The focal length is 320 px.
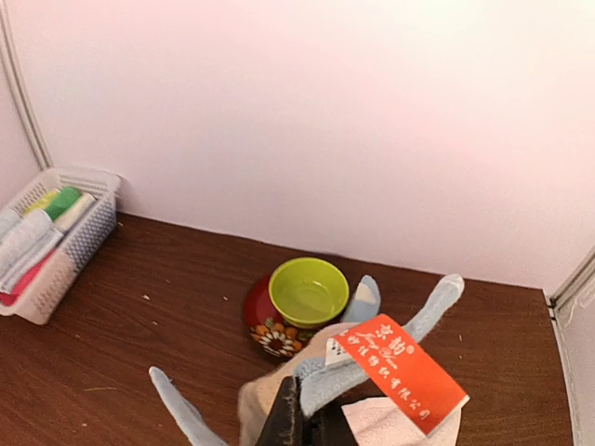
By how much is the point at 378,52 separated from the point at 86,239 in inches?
21.95

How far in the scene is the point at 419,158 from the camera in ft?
1.344

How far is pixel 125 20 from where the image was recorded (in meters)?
0.351

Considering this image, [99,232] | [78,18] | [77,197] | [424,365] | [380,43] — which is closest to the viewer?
[424,365]

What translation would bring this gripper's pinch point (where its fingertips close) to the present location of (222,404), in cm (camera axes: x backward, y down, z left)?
(-27.0, 19.0, 10.7)

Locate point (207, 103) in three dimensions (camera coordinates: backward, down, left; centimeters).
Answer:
(-42.5, -17.1, 13.7)

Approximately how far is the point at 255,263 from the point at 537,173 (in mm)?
485

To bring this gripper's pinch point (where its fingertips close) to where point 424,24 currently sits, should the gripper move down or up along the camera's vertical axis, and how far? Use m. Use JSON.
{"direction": "up", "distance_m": 0.279}

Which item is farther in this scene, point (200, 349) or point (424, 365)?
point (200, 349)

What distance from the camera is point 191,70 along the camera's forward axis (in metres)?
0.393

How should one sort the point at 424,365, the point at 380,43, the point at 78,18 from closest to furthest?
the point at 424,365 → the point at 380,43 → the point at 78,18

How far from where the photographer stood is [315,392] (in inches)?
3.08

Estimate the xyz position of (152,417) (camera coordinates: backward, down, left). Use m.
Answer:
(-0.333, 0.264, 0.201)

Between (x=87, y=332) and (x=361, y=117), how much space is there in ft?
1.745

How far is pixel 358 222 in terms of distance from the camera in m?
0.509

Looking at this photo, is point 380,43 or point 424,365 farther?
point 380,43

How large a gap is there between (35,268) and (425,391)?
60.8 cm

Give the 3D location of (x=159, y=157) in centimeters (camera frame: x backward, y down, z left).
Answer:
(-51.0, -11.1, 25.1)

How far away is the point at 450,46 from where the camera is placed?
0.303 metres

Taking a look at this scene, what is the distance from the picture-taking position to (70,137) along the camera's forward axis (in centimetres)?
52.5

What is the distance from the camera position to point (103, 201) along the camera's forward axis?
0.495m

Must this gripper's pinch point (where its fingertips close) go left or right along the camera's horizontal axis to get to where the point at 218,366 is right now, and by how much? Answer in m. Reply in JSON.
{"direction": "left", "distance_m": 0.119}

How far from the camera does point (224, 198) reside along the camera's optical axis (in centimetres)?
53.8

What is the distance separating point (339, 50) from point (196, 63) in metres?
0.198

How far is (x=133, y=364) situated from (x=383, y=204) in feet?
1.479

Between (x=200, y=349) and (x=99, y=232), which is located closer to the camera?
(x=200, y=349)

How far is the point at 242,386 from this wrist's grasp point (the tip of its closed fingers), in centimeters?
34.7
